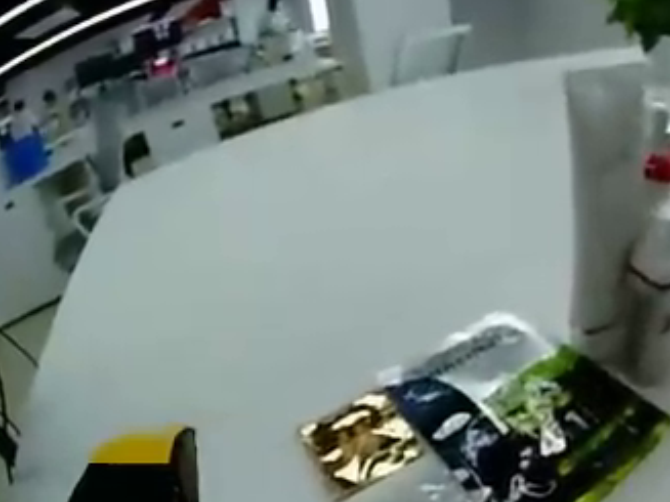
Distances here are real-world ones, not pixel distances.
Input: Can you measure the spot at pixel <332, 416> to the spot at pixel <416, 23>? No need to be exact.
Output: ~2882 mm
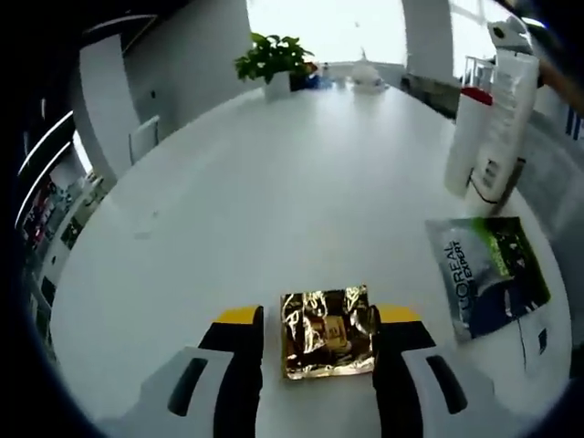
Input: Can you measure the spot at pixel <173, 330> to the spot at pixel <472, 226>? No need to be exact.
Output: ~304 mm
